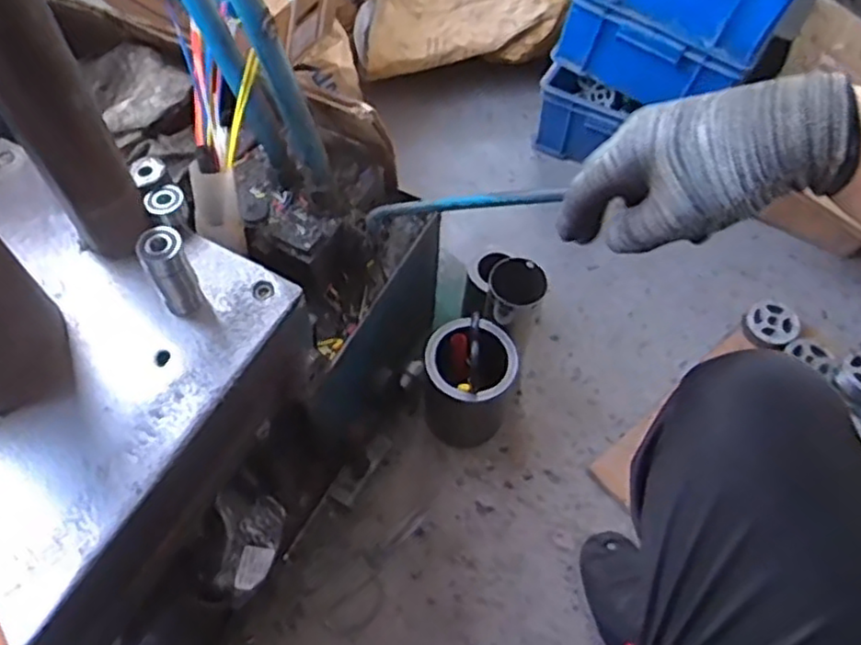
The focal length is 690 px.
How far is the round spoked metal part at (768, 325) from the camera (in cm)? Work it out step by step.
Opposite edges: (740, 325), (801, 325)
Real size ~ 9.6 cm
Apparent size = 801 - 740 = 61 px
Depth = focal length * real size / apparent size = 690 * 9.6 / 61 = 108.6 cm
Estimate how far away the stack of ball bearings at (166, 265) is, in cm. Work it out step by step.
Opposite edges: (150, 228), (193, 315)
Real size ~ 8.2 cm
Apparent size = sqrt((193 - 150)**2 + (315 - 228)**2) = 97 px
Depth = focal length * real size / apparent size = 690 * 8.2 / 97 = 58.3 cm
